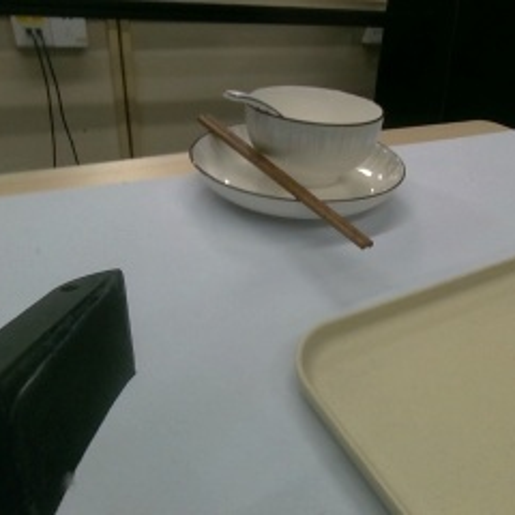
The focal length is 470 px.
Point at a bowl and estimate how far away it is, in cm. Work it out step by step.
Location: (318, 140)
Edge pixels: (249, 136), (378, 136)
Size in pixels = 378 - 249 = 129 px
Physical size ≈ 10.1 cm
Distance = focal length × physical size / size in pixels = 470 × 10.1 / 129 = 36.8 cm
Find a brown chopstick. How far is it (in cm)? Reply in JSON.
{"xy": [239, 144], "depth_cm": 36.5}
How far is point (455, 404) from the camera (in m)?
0.22
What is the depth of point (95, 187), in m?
0.37
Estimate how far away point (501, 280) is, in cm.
31.0
